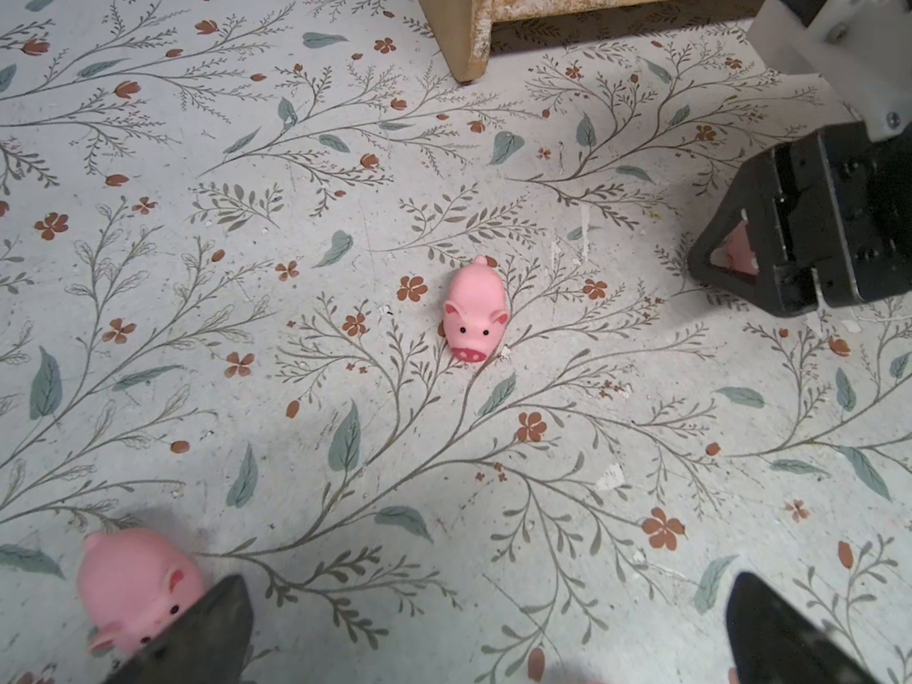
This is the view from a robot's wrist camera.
Longest side of the corner pig at pixel (475, 305) — how long?
Approx. 0.047 metres.

Camera-wise, the corner pig at pixel (475, 305) or the pink pig at pixel (138, 581), which is closer?
The pink pig.

Could you tell me the width of the corner pig at pixel (475, 305)?
Approx. 0.031 metres.

